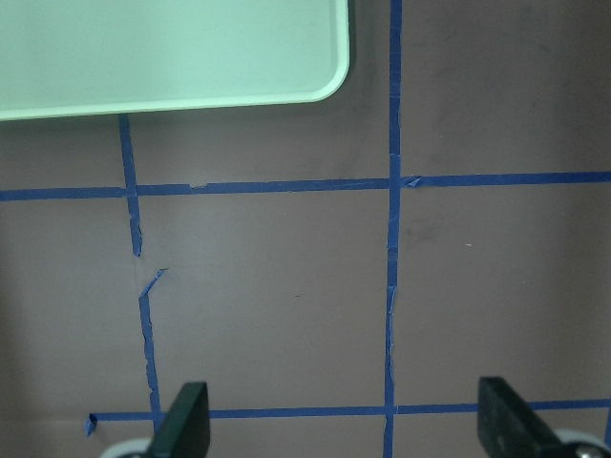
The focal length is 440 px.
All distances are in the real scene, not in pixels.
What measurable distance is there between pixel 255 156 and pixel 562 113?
0.280m

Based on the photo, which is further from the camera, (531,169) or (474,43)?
(531,169)

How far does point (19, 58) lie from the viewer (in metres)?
0.383

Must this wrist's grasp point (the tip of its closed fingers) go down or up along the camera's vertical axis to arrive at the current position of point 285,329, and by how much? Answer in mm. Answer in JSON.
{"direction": "down", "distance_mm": 42}

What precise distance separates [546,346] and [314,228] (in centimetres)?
26.9

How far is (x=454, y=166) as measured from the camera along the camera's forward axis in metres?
0.408

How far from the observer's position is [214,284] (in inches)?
17.17

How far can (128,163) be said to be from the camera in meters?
0.407

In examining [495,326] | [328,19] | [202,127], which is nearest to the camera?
[328,19]

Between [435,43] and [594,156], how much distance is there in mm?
181

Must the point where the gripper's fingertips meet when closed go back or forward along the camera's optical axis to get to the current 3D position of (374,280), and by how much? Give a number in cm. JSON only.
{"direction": "forward", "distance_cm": 27.5}

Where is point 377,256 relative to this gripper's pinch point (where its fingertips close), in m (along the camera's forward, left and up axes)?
(0.269, -0.056, 0.033)

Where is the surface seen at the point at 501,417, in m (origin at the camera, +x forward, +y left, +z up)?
(0.128, -0.056, -0.054)

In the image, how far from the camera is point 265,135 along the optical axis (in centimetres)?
40.1

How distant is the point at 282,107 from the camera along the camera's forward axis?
1.298 ft

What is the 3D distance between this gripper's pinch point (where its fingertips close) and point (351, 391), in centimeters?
32.7

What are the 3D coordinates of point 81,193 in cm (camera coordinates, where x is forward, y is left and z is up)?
(41.3, 21.0, 3.5)

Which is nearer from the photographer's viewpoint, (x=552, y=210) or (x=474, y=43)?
(x=474, y=43)

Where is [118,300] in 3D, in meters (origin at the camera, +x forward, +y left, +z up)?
(0.440, 0.186, -0.069)

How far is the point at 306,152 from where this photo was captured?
40.5 cm

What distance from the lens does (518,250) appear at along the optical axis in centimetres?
42.8

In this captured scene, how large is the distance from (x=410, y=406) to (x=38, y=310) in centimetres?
39.5

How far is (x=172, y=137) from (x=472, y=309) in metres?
0.333

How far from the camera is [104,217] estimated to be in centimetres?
41.9

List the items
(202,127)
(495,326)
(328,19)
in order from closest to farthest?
1. (328,19)
2. (202,127)
3. (495,326)

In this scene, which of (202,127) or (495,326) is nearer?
(202,127)

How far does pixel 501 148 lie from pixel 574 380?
0.261m
